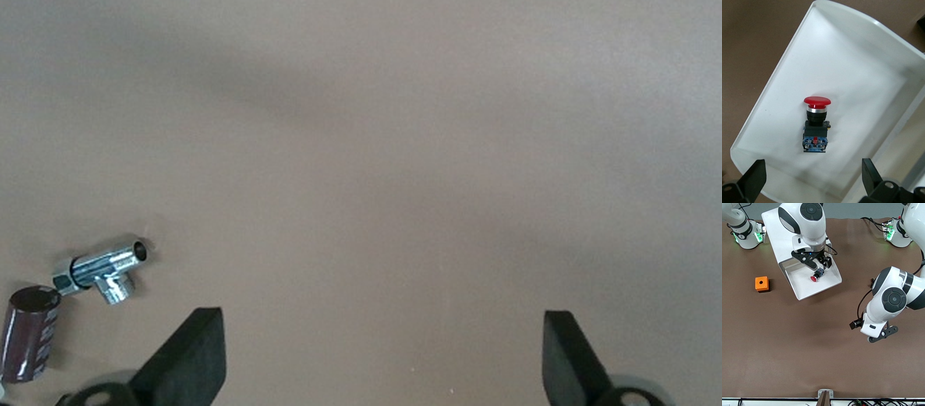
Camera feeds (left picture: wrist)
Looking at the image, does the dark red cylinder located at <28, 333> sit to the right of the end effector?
nope
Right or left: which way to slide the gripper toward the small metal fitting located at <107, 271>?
left
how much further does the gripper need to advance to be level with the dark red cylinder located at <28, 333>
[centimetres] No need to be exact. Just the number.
19
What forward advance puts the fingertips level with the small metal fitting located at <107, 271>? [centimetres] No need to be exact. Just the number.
19
